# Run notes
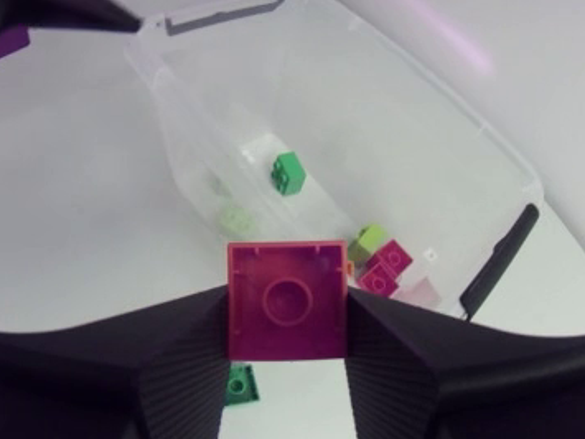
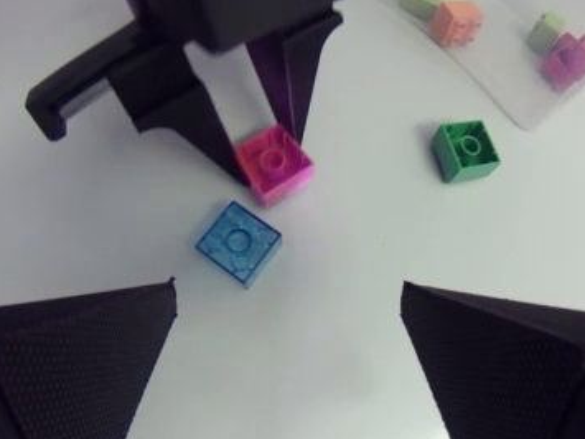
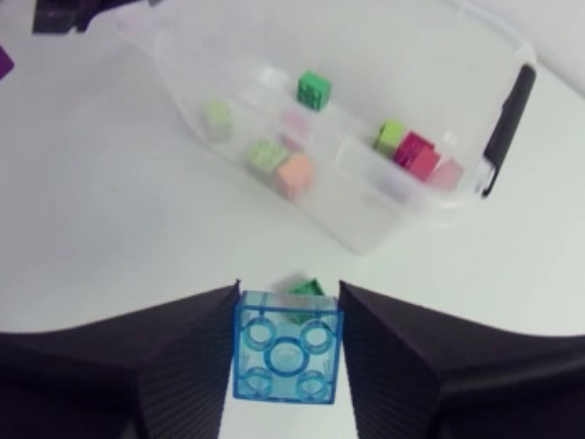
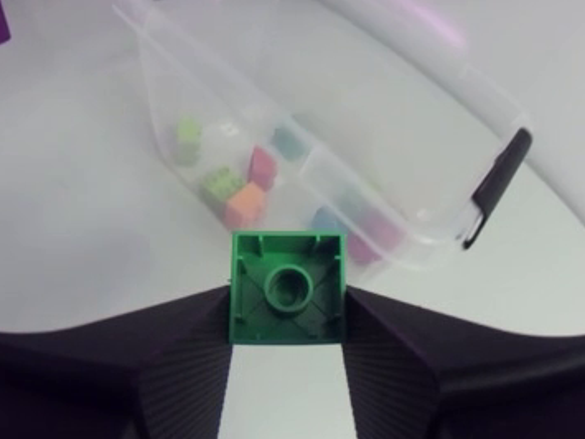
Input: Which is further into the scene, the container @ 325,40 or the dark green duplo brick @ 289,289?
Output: container
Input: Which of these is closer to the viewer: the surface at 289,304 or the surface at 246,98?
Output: surface at 289,304
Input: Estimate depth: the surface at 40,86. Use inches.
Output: 14.8
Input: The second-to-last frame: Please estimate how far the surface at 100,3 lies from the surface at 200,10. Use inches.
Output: 6.3
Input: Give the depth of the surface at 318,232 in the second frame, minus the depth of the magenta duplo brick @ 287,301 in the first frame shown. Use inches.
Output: 4.2
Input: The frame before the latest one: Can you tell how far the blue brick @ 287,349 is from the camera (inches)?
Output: 3.6
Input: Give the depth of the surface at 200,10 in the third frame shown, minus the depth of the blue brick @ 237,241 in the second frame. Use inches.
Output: 4.5
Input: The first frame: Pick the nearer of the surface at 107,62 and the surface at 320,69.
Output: surface at 320,69
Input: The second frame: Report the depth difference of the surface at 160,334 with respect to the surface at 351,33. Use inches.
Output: -6.4
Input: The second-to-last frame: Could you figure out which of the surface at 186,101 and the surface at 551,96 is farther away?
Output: surface at 551,96
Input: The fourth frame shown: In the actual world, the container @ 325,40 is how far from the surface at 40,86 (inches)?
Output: 14.0
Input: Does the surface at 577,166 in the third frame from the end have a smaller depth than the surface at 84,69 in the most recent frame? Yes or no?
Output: Yes.
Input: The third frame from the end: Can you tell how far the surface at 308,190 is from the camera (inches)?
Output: 8.4
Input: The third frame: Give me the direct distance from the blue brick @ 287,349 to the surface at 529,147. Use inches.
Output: 17.5
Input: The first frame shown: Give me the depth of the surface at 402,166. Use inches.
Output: 12.6
